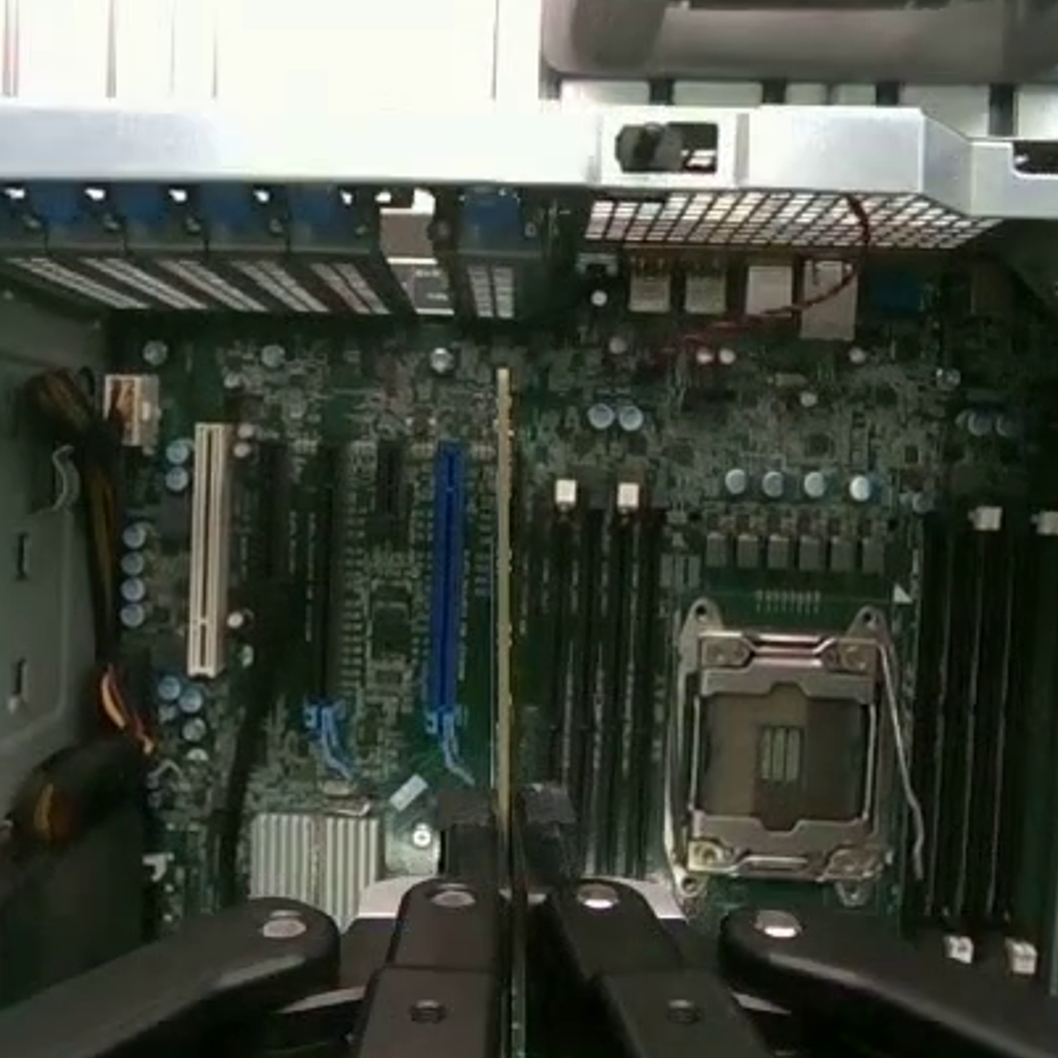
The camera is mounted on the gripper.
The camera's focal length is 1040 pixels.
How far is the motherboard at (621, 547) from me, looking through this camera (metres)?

Looks like 0.354m.

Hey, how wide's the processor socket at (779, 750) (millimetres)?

Best guess: 70mm.

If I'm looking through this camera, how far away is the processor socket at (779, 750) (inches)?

About 13.9in from the camera.

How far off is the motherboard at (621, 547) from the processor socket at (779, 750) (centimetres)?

approx 8.7cm

